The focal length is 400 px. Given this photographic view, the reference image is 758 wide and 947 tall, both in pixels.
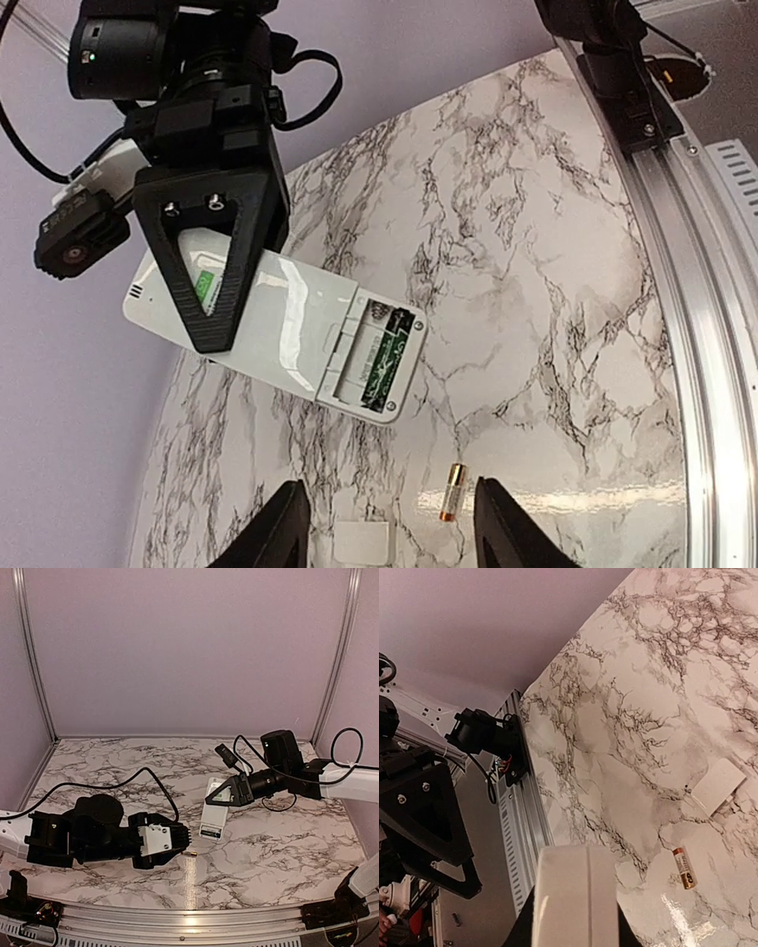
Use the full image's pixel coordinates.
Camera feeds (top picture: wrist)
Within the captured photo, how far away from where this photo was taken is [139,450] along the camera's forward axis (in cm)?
56.7

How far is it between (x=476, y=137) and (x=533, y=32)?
232mm

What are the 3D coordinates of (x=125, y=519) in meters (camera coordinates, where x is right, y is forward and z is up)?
(-0.440, 0.499, -0.384)

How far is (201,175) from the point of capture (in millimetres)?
154

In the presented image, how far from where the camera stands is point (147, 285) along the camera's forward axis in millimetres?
161

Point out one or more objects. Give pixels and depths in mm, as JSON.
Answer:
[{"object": "battery", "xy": [451, 492], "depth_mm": 266}, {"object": "remote", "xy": [284, 330], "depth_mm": 162}, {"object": "cover", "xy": [360, 542], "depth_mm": 275}]

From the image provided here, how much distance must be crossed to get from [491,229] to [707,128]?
24.4cm

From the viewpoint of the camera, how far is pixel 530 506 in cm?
22.9

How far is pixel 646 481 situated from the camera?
19.3 cm

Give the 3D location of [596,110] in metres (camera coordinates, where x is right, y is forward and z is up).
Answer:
(0.228, 0.363, 0.197)

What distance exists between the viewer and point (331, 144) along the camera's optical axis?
2.400 ft

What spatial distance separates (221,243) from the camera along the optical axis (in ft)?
0.553

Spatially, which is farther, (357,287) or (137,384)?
(137,384)

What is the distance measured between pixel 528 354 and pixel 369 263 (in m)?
0.224

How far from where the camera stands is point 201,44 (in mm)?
184

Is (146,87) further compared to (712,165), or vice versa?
(712,165)

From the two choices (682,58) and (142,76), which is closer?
(142,76)

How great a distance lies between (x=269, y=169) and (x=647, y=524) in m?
0.283
